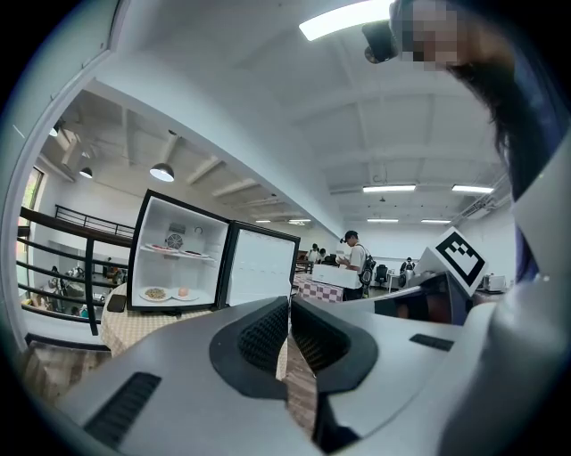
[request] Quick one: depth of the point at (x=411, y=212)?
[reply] 4.13 meters
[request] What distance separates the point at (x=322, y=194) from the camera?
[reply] 3.79 meters
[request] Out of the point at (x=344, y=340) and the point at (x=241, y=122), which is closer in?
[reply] the point at (x=344, y=340)
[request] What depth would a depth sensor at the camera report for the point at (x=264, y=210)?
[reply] 5.57 meters
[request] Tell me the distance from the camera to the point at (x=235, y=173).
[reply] 4.15 meters
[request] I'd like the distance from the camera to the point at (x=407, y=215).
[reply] 4.44 meters
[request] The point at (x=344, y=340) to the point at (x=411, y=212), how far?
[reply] 6.38 meters
